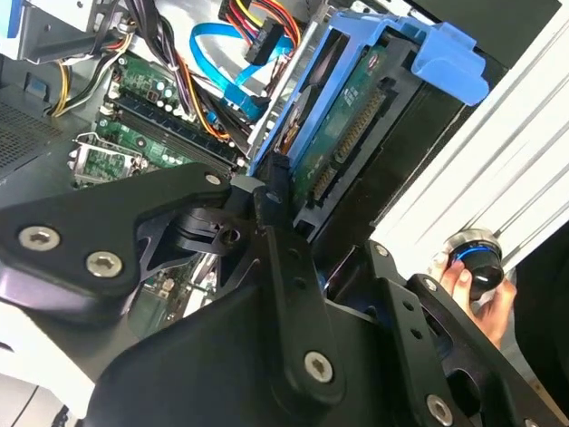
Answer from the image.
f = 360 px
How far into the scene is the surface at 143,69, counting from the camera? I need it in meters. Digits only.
0.356
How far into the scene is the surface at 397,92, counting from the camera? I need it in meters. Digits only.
0.100
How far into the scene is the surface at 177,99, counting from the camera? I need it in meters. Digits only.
0.363
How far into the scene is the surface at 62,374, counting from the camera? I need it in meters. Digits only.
0.060
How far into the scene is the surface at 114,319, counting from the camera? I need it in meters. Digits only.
0.066
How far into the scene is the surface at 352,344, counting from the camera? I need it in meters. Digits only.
0.080
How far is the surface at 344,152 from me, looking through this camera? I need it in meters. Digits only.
0.111
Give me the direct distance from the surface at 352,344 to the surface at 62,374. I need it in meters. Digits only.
0.056
